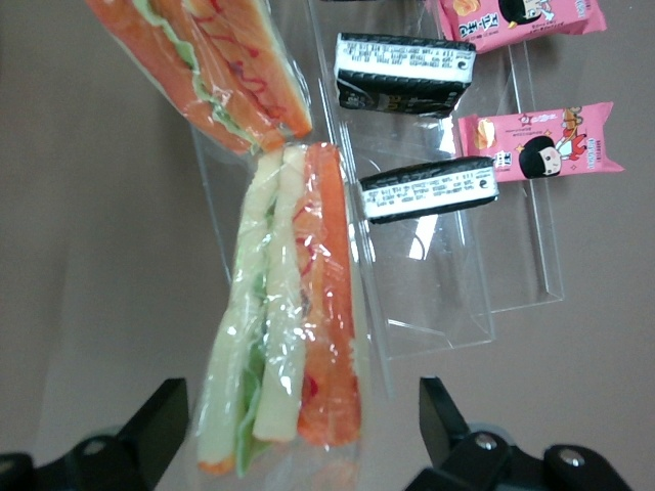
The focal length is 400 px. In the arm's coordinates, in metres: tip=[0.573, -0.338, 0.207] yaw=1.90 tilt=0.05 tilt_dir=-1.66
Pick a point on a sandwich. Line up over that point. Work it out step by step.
Sandwich: pixel (287, 327)
Spot straight below the gripper: (307, 381)
Error right in the image: about -0.004 m
Error up in the image: about 0.028 m
Image right, in the arm's axes = (cos(yaw), sin(yaw)) = (cos(1.90), sin(1.90)) = (-0.323, 0.946)
Image up, in the arm's axes = (-sin(yaw), cos(yaw)) = (-0.946, -0.323)
Move = error right * image right + error up * image up = -0.004 * (-0.323, 0.946) + 0.028 * (-0.946, -0.323) = (-0.025, -0.013) m
Goal = tip + move = (0.573, -0.338) + (-0.025, -0.013) = (0.548, -0.351) m
Length of the move = sqrt((-0.025)^2 + (-0.013)^2) = 0.028 m
Lined up already (within 0.02 m)? 0.028 >= 0.02, so no
